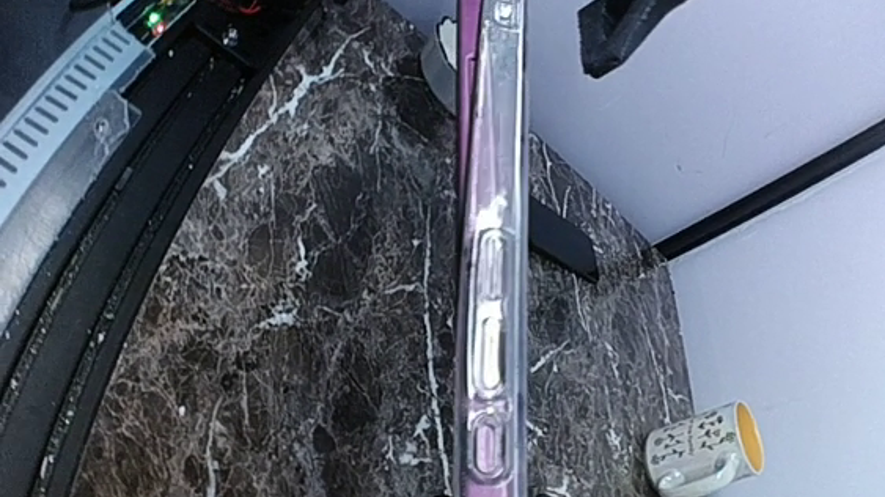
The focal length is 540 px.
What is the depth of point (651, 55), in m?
0.70
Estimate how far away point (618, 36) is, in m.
0.16
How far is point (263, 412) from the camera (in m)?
0.28
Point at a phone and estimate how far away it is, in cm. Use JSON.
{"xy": [491, 419], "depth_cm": 7.4}
